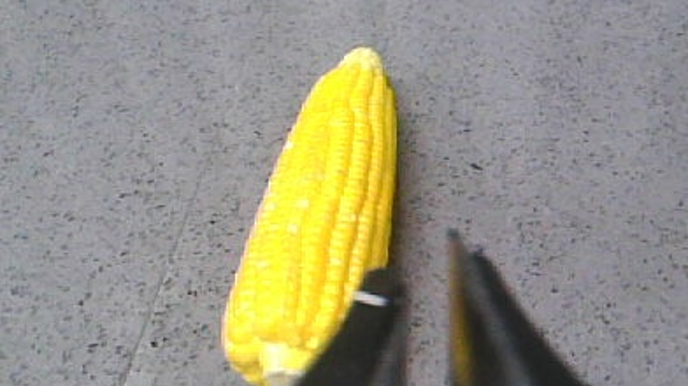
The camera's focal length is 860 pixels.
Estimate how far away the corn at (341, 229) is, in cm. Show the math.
Actual size ≈ 4.8 cm
Opposite edges: (264, 198), (386, 247)
Size in pixels = sqrt((386 - 264)^2 + (247 - 198)^2) = 131 px
Distance from the camera = focal length * actual size / size in pixels = 860 * 4.8 / 131 = 31.5 cm
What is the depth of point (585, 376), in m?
0.305
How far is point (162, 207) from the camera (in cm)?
37.3
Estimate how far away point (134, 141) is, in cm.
40.7
